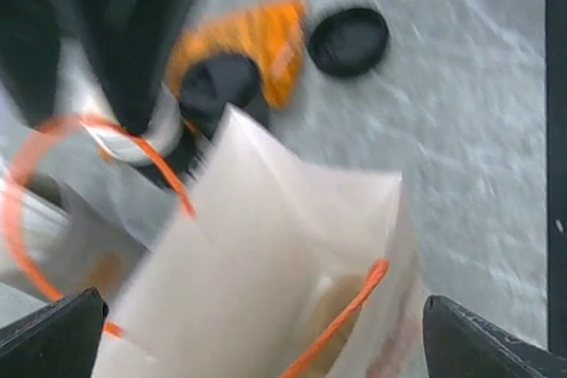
the black lid located at 349,40 how wide
A: 0.134 m
B: 0.061 m
C: 0.090 m
-> C
Pick the nearer of the black lid located at 349,40 and the paper bag located at 213,314.
A: the paper bag
B: the black lid
-> A
What's the distance between the black lid located at 349,40 and the paper bag located at 213,314?
A: 0.403 m
B: 0.814 m
C: 0.200 m
D: 1.643 m
-> A
